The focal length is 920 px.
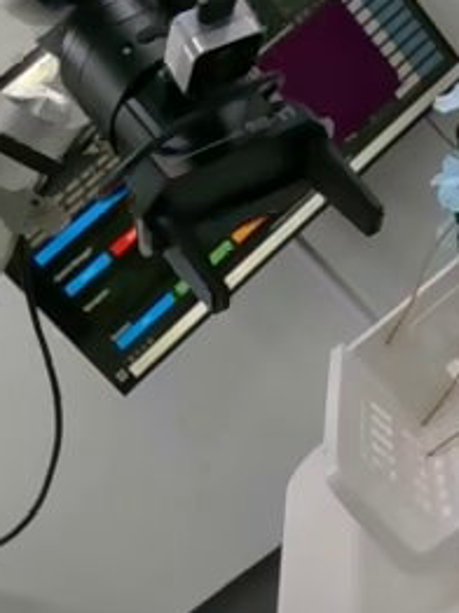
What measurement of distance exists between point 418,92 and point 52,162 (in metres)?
1.766

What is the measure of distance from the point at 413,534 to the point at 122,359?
57.68 inches

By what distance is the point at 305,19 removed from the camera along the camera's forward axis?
2.176 m

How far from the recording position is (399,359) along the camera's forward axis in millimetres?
853

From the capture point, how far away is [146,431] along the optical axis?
2.738 meters

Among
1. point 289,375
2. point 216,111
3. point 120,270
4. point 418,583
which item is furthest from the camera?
point 289,375

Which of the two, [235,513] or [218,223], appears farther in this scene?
[235,513]

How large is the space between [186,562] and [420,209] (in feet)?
4.326

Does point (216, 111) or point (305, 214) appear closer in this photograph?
point (216, 111)

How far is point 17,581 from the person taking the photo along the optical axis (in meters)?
2.933

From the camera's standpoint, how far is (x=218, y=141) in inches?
19.68

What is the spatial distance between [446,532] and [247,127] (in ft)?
1.015

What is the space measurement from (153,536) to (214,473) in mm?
294

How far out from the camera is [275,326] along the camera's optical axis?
8.536 feet

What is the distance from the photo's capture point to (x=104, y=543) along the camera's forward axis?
287.0cm

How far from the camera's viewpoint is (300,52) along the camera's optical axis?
2.175 meters

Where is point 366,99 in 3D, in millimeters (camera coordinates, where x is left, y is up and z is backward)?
(-328, 493, -2206)

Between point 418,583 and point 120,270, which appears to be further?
point 120,270

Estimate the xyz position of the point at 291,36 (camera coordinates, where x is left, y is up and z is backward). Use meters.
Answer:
(-0.147, 0.624, -2.169)

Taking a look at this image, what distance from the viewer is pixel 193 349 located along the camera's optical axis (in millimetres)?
2641

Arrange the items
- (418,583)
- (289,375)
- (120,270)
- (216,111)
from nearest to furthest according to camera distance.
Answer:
(216,111) < (418,583) < (120,270) < (289,375)

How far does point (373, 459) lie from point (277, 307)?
1.878 metres

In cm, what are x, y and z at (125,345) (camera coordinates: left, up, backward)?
(22.3, -8.6, -206.1)
